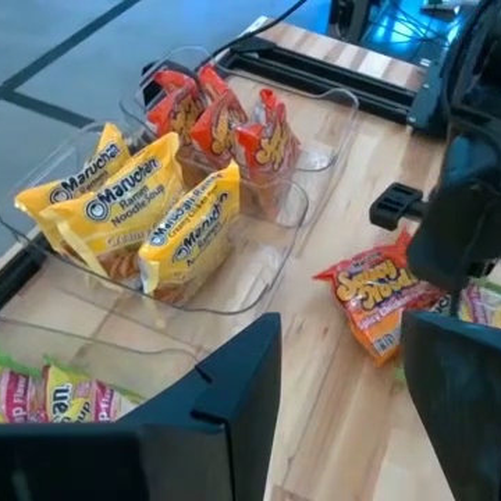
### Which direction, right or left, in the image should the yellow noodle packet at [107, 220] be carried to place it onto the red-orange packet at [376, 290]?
right

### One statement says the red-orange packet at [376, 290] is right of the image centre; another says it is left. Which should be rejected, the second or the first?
the second

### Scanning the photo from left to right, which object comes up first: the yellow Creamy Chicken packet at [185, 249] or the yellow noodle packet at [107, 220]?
the yellow noodle packet

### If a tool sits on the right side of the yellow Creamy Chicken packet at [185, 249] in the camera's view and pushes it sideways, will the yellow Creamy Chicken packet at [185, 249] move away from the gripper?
yes

